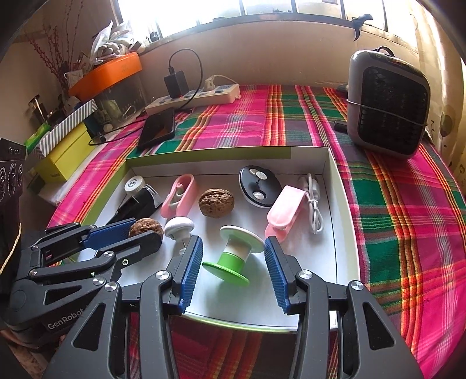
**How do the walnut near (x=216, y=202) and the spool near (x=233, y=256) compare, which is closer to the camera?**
Pretty sure it's the spool.

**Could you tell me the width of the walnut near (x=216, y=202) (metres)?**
Just about 0.031m.

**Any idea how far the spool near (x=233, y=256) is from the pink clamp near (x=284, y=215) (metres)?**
Close to 0.045m.

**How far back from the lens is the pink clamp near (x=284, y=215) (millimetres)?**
The pink clamp near (x=284, y=215) sits about 122mm away.

